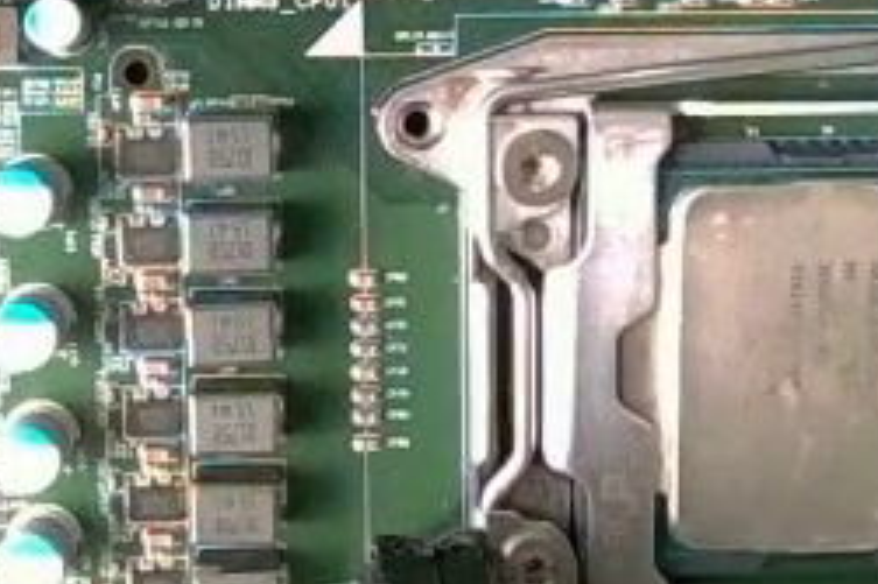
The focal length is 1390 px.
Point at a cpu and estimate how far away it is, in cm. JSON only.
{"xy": [848, 361], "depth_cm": 15.8}
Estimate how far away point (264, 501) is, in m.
0.158
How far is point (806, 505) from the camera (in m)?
0.159
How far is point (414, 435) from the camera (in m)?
0.165
